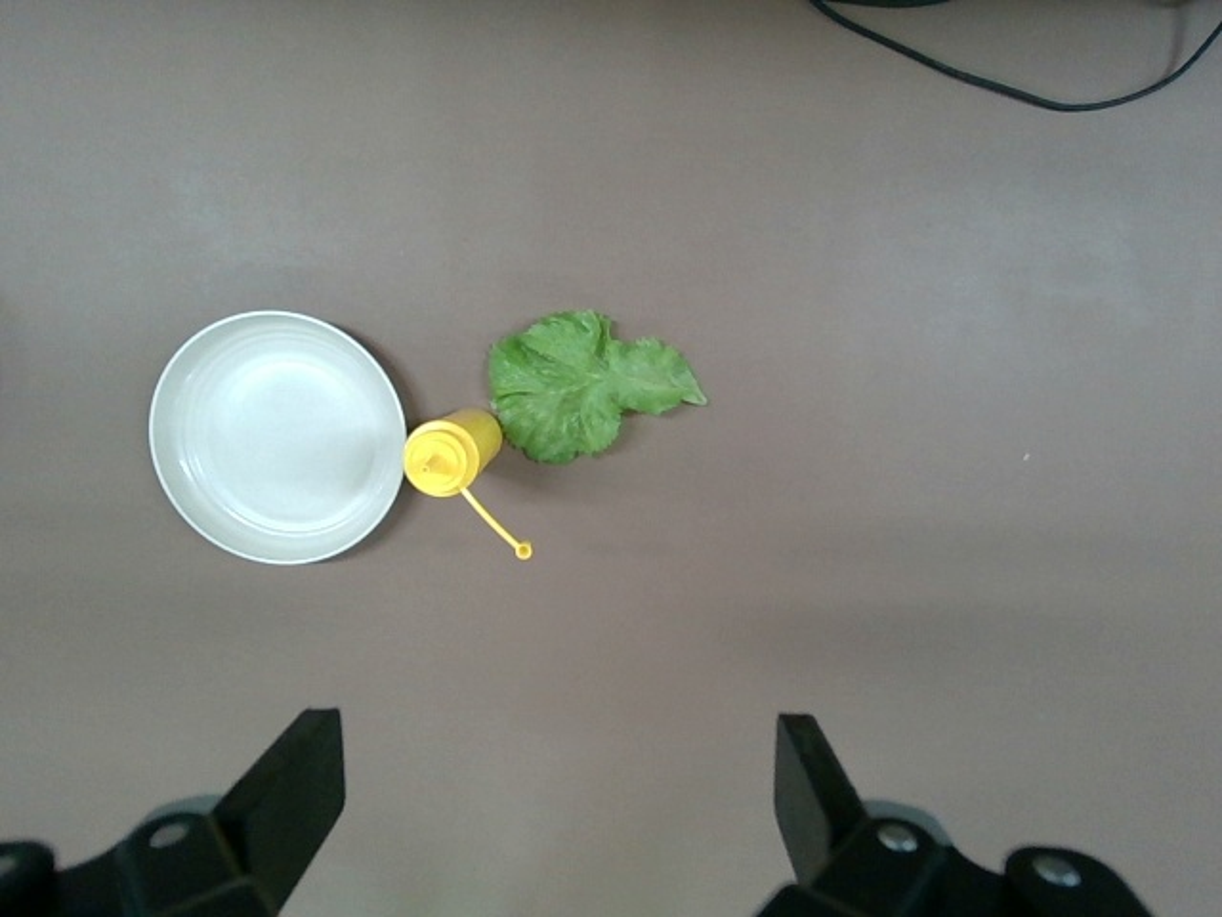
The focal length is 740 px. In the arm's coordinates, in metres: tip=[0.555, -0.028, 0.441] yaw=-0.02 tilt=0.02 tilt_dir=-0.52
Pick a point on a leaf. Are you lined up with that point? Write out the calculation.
Leaf: pixel (566, 381)
Going straight down, the gripper lands at: (589, 467)
Gap right in the image: about -0.016 m
Gap up in the image: about 0.071 m
Image right, in the arm's axes = (cos(yaw), sin(yaw)) = (cos(-0.02), sin(-0.02)) = (1.000, -0.020)
Image up, in the arm's axes = (-sin(yaw), cos(yaw)) = (0.020, 1.000)
Move = gap right * image right + gap up * image up = -0.016 * (1.000, -0.020) + 0.071 * (0.020, 1.000) = (-0.015, 0.071) m
Goal = tip + move = (0.555, -0.028) + (-0.015, 0.071) = (0.540, 0.043) m
Distance to move = sqrt((-0.015)^2 + 0.071^2) = 0.073 m
Lined up (within 0.02 m)? 0.073 >= 0.02, so no
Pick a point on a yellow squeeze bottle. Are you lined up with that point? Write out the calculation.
Yellow squeeze bottle: pixel (447, 449)
Going straight down, the gripper lands at: (589, 467)
Gap right in the image: about -0.084 m
Gap up in the image: about 0.032 m
Image right, in the arm's axes = (cos(yaw), sin(yaw)) = (cos(-0.02), sin(-0.02)) = (1.000, -0.020)
Image up, in the arm's axes = (-sin(yaw), cos(yaw)) = (0.020, 1.000)
Move = gap right * image right + gap up * image up = -0.084 * (1.000, -0.020) + 0.032 * (0.020, 1.000) = (-0.083, 0.034) m
Goal = tip + move = (0.555, -0.028) + (-0.083, 0.034) = (0.472, 0.006) m
Distance to move = sqrt((-0.083)^2 + 0.034^2) = 0.090 m
Lined up (within 0.02 m)? 0.090 >= 0.02, so no
